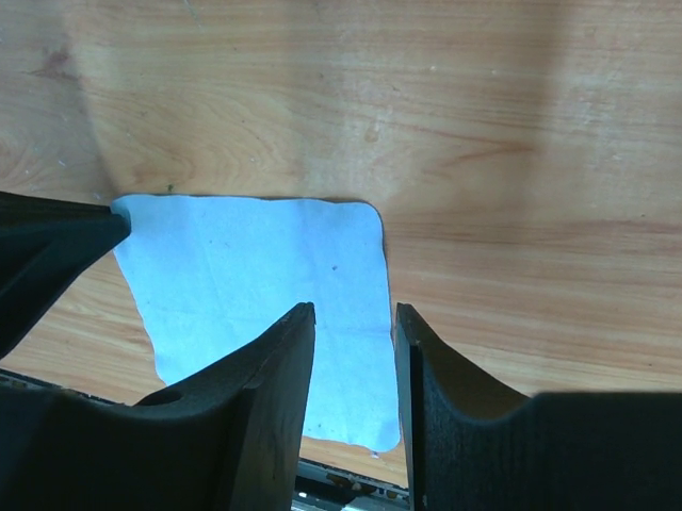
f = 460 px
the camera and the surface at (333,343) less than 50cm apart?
Yep.
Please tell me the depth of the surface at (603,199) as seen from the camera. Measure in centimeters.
14.1cm.
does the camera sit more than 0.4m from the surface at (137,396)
Nope.
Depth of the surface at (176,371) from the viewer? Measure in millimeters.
263mm.
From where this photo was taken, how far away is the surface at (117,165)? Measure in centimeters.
20.8cm.
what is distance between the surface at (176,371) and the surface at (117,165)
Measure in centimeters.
11.8cm.
